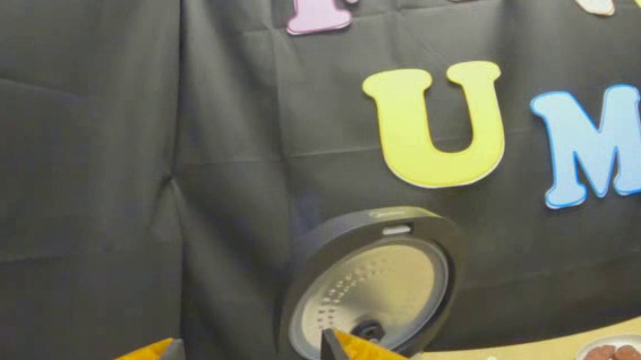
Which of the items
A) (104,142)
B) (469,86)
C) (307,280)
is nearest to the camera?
(307,280)

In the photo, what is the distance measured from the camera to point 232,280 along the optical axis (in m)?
0.940

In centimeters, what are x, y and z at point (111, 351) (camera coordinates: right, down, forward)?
(-44.8, 46.2, 63.8)

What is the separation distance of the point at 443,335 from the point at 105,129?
3.276ft

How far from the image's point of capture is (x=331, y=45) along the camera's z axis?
2.985ft

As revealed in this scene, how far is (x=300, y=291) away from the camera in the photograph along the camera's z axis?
33.4cm

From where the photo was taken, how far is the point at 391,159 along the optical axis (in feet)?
2.843

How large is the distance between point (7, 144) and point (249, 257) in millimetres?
670

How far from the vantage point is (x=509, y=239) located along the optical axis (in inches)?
30.79

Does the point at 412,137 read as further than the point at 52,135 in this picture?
Yes

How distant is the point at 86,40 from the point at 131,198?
0.463m

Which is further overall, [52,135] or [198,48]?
[198,48]

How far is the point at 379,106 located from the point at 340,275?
2.035 ft

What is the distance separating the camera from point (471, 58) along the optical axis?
852mm

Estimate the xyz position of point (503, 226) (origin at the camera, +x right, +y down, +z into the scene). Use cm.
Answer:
(44.3, 13.2, 78.6)

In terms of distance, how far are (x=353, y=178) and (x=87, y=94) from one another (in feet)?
2.212

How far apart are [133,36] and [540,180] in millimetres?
1144

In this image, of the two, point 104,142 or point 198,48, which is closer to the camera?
point 104,142

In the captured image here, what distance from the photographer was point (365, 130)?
89.2 cm

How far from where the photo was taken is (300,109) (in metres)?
0.915

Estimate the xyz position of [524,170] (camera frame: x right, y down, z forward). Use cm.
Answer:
(50.3, -1.6, 78.3)

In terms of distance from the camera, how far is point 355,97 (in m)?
0.897

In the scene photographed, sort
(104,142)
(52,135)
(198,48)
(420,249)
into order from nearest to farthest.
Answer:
(420,249)
(52,135)
(104,142)
(198,48)
